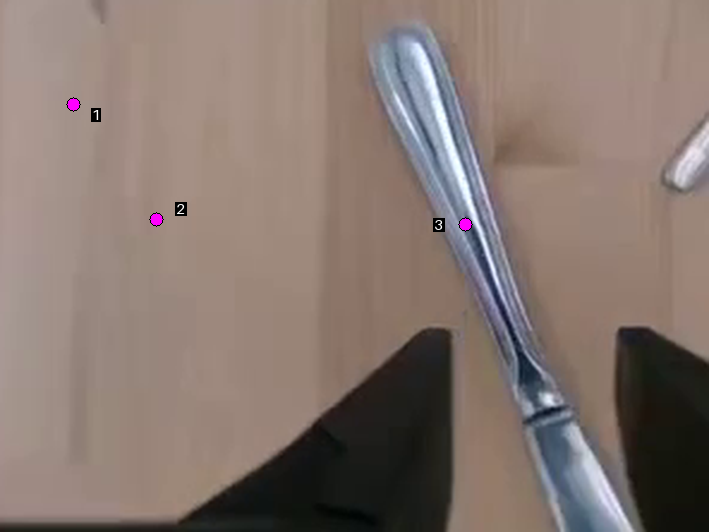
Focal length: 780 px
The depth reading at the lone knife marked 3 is 20.4 cm.
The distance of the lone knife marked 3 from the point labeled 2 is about 8.4 cm.
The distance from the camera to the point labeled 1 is 22.6 cm.
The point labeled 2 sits 22.1 cm from the camera.
